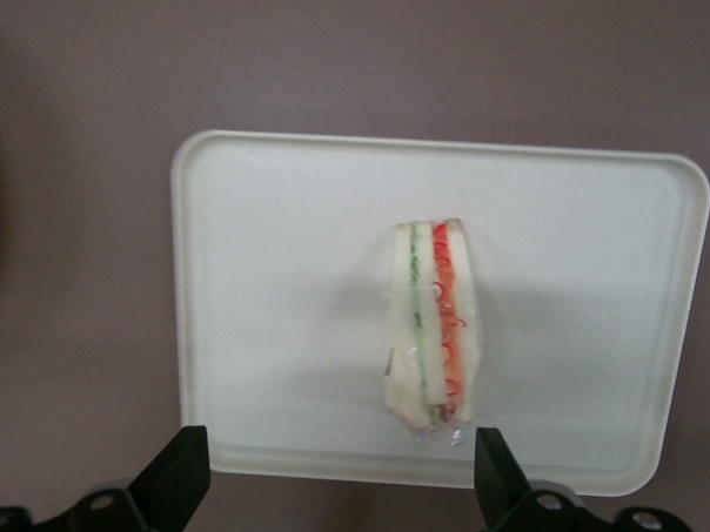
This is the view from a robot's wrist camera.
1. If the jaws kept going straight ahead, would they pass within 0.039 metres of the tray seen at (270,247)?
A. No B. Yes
A. No
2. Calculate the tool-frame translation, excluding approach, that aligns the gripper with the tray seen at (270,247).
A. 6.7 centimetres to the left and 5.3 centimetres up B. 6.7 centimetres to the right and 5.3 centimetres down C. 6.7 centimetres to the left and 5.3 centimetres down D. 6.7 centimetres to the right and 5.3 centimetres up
A. 6.7 centimetres to the left and 5.3 centimetres up
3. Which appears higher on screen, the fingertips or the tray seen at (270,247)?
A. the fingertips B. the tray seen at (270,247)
B. the tray seen at (270,247)
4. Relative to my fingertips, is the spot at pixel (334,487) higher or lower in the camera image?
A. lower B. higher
A. lower
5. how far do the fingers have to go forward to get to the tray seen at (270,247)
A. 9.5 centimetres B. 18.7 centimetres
B. 18.7 centimetres
